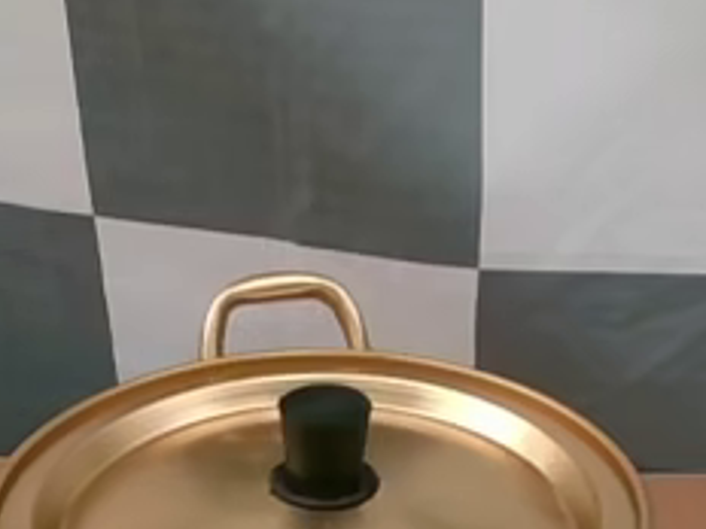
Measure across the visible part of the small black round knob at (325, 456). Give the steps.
Actual size ≈ 3.3 cm
Endpoints: (325, 384), (325, 509)
Size in pixels = 509 − 384 = 125 px
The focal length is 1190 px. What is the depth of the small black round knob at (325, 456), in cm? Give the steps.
Depth = focal length × actual size ÷ size in pixels = 1190 × 3.3 ÷ 125 = 31.4 cm
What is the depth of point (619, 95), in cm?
43.9
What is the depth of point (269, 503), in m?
0.310
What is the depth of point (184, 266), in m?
0.478
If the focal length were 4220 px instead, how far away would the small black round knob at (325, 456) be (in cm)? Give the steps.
Depth = focal length × actual size ÷ size in pixels = 4220 × 3.3 ÷ 125 = 111.4 cm
